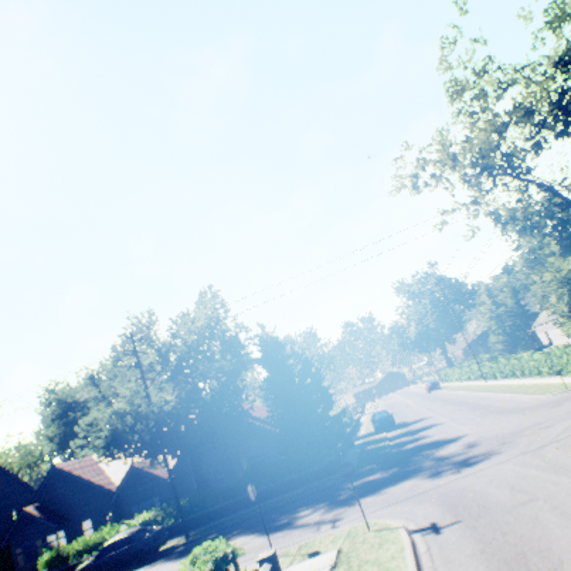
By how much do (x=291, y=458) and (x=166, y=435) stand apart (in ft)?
26.2

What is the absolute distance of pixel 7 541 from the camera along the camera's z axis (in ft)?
129

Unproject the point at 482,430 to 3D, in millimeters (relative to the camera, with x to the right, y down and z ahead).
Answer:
(9779, 7154, 22044)

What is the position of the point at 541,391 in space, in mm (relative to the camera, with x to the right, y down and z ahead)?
(14915, 6177, 25664)

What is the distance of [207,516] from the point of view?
27755 mm

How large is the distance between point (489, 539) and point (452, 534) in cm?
125

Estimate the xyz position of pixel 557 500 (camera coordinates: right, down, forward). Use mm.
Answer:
(6253, 4940, 10161)

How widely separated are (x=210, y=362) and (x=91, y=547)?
535 inches

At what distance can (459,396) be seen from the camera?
145ft

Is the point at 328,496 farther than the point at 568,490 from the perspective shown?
Yes

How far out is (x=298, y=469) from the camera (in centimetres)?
2766

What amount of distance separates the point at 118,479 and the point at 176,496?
18402 mm

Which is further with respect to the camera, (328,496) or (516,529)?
(328,496)

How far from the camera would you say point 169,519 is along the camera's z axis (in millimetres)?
28410

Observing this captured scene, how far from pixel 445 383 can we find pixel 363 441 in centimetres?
4243

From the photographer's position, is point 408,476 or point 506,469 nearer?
point 506,469

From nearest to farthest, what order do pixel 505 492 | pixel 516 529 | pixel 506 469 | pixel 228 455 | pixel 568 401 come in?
pixel 516 529 → pixel 505 492 → pixel 506 469 → pixel 568 401 → pixel 228 455

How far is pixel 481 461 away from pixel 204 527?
17.3 m

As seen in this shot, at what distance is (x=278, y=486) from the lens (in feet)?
89.6

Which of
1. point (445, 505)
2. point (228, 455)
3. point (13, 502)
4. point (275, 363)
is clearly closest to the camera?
point (445, 505)

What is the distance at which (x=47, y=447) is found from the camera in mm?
75916

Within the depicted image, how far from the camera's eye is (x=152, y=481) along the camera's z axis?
37.8m

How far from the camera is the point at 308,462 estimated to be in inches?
1085
